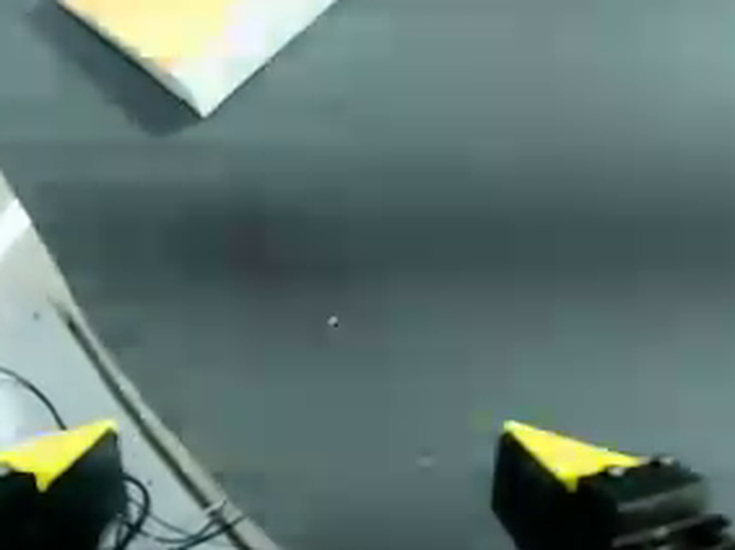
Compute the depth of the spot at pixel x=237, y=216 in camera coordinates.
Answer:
11.5 inches
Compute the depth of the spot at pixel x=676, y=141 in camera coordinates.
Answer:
11.3 inches
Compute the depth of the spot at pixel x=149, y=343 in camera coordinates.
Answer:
11.0 inches
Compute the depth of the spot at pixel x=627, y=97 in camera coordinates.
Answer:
11.6 inches
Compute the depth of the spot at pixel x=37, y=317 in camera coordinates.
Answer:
38.5 inches
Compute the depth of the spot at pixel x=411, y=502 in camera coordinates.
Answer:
10.1 inches
